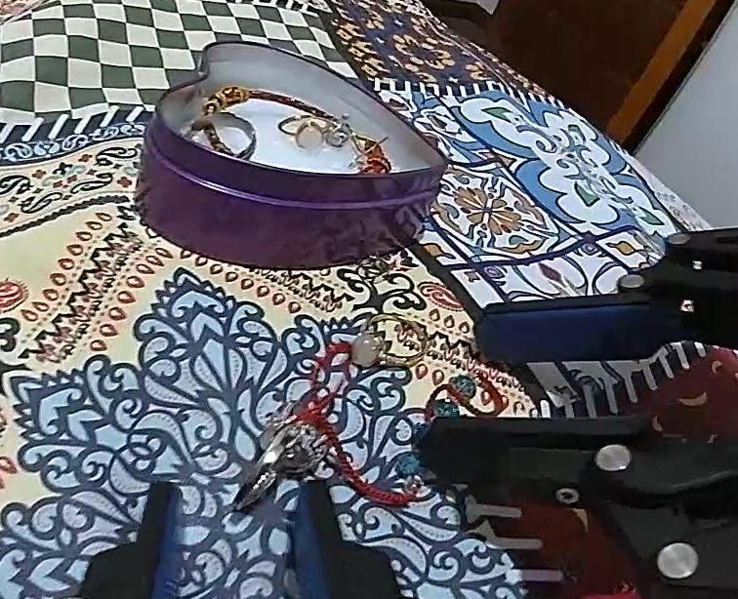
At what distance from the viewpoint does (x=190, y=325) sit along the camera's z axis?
152mm

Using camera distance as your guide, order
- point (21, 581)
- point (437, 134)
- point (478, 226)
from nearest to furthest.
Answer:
1. point (21, 581)
2. point (478, 226)
3. point (437, 134)

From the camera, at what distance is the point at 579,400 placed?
179 millimetres

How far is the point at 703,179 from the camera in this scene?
1105mm

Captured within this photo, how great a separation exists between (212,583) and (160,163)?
11.4 centimetres

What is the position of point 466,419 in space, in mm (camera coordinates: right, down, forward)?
(23, 27, 137)

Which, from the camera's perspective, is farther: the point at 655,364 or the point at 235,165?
the point at 655,364

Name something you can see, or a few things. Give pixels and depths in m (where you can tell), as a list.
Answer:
- pale stone [365,347]: 0.174 m
- purple heart-shaped tin [291,200]: 0.167 m
- red cord [341,464]

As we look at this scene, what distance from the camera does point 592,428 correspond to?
118 millimetres

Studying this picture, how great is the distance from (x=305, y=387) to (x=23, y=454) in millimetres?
73

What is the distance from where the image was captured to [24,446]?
12.4 cm

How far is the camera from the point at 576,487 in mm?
111

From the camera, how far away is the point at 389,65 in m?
0.333

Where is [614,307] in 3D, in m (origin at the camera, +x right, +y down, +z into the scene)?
(0.068, 0.001, 0.155)

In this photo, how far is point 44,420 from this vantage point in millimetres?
130

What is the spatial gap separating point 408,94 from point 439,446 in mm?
229

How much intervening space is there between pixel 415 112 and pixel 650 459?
23.3cm
